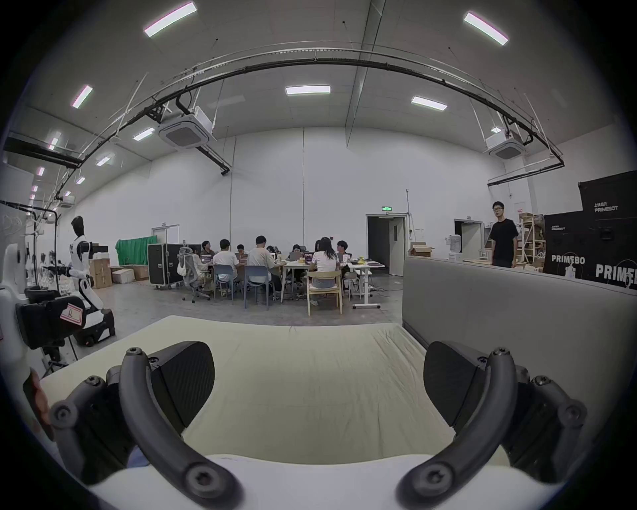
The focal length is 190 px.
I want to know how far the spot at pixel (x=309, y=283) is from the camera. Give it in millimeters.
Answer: Close to 3149 millimeters.
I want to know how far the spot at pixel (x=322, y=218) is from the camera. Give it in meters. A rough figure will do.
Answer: The camera is 6.08 meters from the spot at pixel (x=322, y=218).
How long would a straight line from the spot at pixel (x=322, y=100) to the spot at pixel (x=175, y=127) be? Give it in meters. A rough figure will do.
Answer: Roughly 4.24 meters in a straight line.
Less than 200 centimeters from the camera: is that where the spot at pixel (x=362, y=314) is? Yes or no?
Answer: no
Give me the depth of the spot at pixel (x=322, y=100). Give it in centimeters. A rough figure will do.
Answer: It's 448 centimeters away.
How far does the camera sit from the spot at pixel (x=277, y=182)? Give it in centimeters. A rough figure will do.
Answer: It's about 601 centimeters away.
